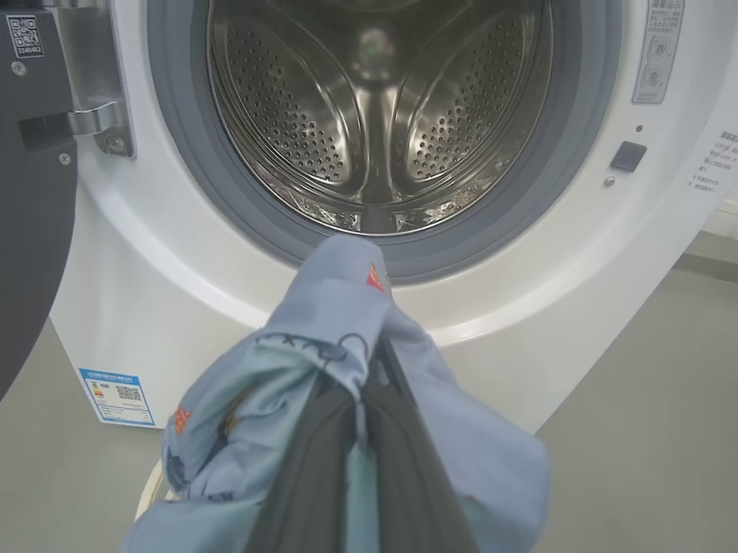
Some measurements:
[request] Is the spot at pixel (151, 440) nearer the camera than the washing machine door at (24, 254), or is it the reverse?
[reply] washing machine door at (24, 254)
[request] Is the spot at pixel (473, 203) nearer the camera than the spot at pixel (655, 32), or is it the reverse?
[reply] spot at pixel (655, 32)
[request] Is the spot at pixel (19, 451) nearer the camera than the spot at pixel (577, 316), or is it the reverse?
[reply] spot at pixel (577, 316)
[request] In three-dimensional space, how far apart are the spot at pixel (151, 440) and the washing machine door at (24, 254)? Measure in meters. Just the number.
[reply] 0.369
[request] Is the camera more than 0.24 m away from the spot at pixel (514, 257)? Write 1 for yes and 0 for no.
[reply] 1
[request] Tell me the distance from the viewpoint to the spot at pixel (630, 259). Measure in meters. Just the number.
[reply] 0.330
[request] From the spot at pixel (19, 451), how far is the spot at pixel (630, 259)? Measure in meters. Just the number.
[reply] 0.713
